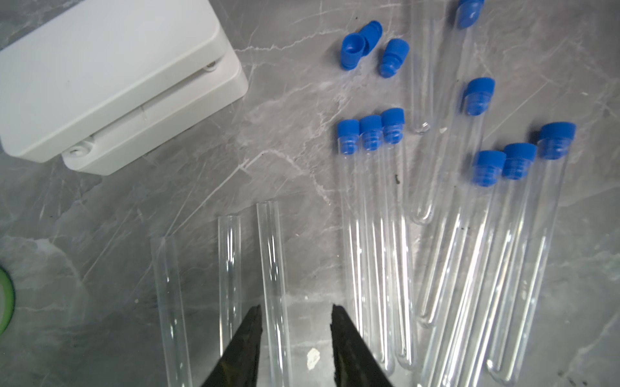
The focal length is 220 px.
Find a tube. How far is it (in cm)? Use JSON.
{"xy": [162, 245], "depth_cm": 16.6}
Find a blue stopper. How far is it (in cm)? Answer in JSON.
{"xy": [397, 50], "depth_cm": 15.4}
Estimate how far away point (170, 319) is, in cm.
16.0
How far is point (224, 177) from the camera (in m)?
0.167
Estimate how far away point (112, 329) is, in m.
0.163
